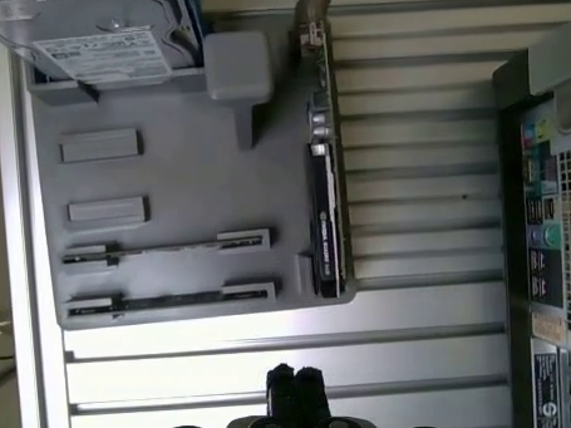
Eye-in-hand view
For this image, is the ram @ x=167, y=246 less than 0.14 m away from the camera? Write 1 for yes and 0 for no.

0

Find the distance between the point at x=409, y=131 and the camera. Report lengths in metres.

0.367

I'm wondering how far the point at x=540, y=183 is from the ram @ x=167, y=246. Report lengths in metres.

0.253

Find the depth of the point at x=540, y=183. Report lengths in metres.

0.334

From the viewpoint of this shot, is the point at x=44, y=422 under 0.54 m away? Write 1 for yes and 0 for no.

1

In this picture, how far from the camera is the point at x=557, y=342? Report lengths in metres.

0.318

